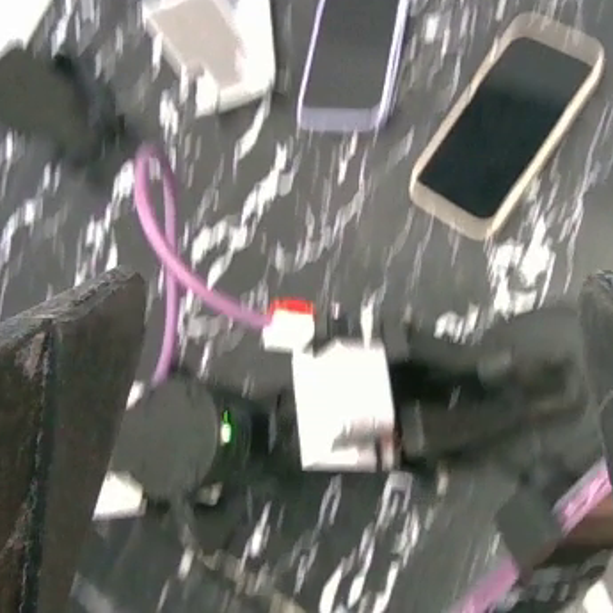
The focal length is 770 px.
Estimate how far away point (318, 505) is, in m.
0.516
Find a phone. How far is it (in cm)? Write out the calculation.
Position in the image: (505, 125)
Endpoints: (442, 218), (570, 28)
Size in pixels = √((570 - 442)² + (218 - 28)²) = 229 px
Real size ≈ 16.7 cm
Depth = focal length × real size / size in pixels = 770 × 16.7 / 229 = 56.2 cm
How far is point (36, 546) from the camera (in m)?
0.105
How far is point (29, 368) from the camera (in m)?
0.103
